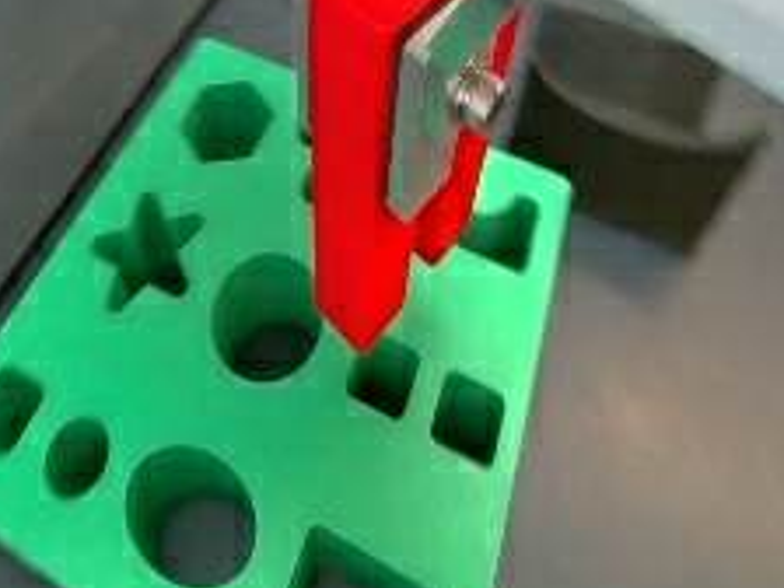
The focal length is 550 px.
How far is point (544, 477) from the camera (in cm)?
27.1
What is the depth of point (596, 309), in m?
0.314
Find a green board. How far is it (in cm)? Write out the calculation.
Position in the image: (141, 376)
Endpoints: (27, 294), (509, 483)
Span in pixels = sqrt((509 - 27)^2 + (483 - 294)^2) = 518 px
Physical span ≈ 23.1 cm
Depth = focal length * physical span / span in pixels = 550 * 23.1 / 518 = 24.5 cm
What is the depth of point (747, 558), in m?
0.253
